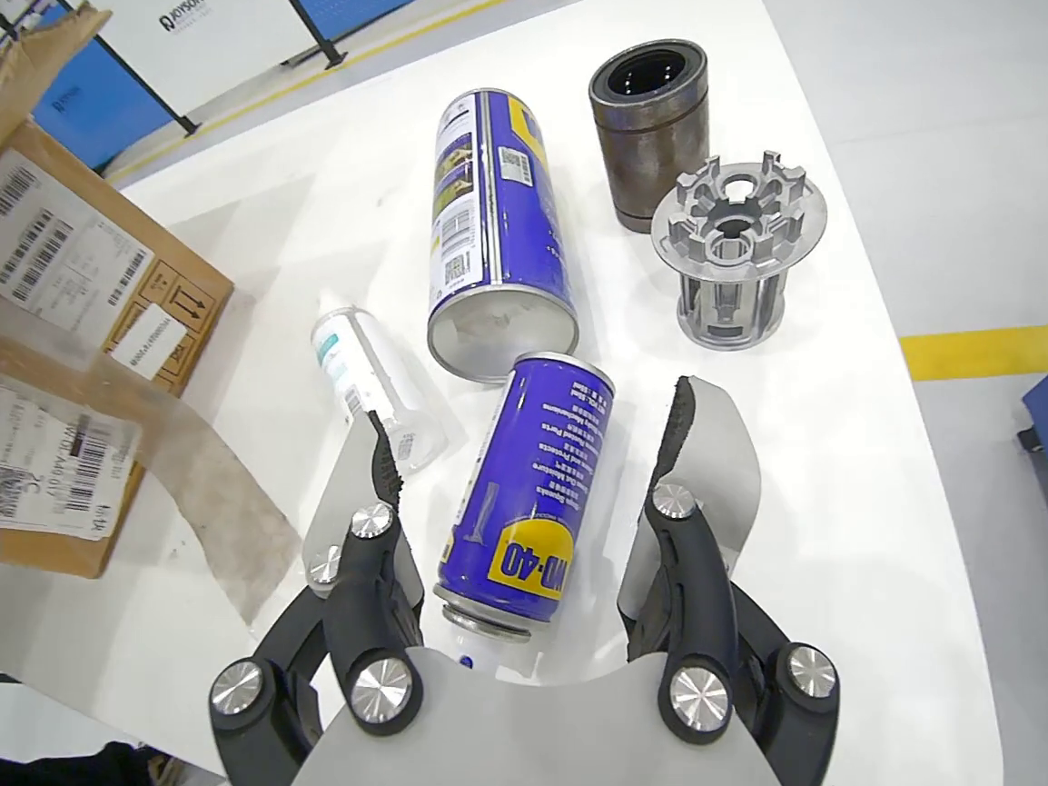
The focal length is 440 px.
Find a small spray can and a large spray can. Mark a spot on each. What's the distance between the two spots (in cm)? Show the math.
Small spray can: at (522, 486), depth ≈ 15.1 cm
Large spray can: at (499, 231), depth ≈ 18.3 cm
Offset across the image ≈ 10.1 cm
Depth offset = 18.3 - 15.1 = 3.2 cm
Straight-line distance = sqrt(offset across the image^2 + depth offset^2) = sqrt(10.1^2 + 3.2^2) = 10.6 cm
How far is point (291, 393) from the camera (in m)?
0.27
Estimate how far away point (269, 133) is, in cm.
49.3
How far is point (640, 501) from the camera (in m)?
0.18
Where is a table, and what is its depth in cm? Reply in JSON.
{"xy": [817, 477], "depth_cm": 15.9}
